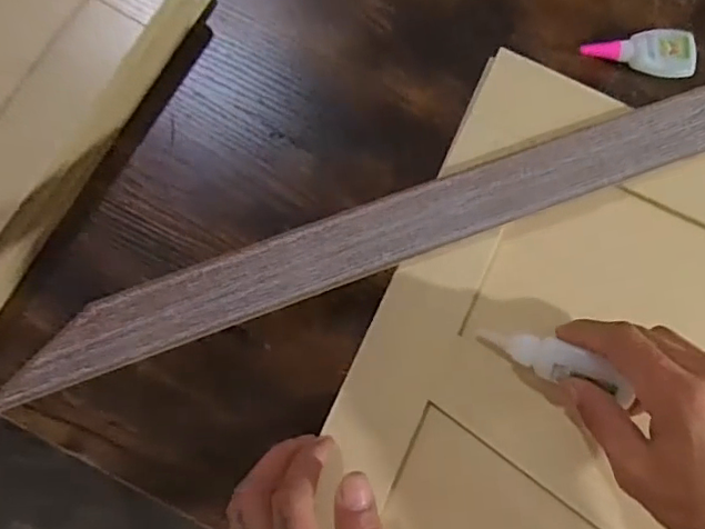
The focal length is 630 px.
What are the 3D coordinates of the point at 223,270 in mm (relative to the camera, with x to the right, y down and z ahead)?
(-72, 4, 373)

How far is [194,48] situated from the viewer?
0.538 meters

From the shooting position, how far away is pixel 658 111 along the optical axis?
14.68 inches

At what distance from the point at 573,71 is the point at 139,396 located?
43.6 cm

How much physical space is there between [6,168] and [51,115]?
49mm

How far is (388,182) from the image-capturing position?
506mm

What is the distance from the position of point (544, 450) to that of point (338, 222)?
17.8 cm

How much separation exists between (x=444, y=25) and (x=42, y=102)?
314 millimetres

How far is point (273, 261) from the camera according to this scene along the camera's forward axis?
37.1cm

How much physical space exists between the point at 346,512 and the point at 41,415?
27.9cm

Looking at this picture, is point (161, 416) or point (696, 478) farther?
point (161, 416)

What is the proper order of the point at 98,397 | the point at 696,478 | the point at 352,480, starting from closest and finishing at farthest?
the point at 696,478 < the point at 352,480 < the point at 98,397

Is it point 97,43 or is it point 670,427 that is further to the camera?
point 97,43

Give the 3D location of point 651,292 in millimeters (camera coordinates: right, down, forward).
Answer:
(183, 17, 367)

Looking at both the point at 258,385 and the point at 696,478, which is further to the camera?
the point at 258,385

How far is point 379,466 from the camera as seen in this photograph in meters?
0.355

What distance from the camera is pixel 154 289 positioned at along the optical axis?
1.235ft

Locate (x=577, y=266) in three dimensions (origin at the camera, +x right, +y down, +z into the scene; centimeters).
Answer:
(13.8, 0.1, 37.1)

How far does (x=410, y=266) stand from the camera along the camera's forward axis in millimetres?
367

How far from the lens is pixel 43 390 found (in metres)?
0.370

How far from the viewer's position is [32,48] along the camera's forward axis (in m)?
0.484

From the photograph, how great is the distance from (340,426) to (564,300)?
153 mm

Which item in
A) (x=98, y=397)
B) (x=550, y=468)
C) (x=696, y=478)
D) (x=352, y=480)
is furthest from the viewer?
(x=98, y=397)
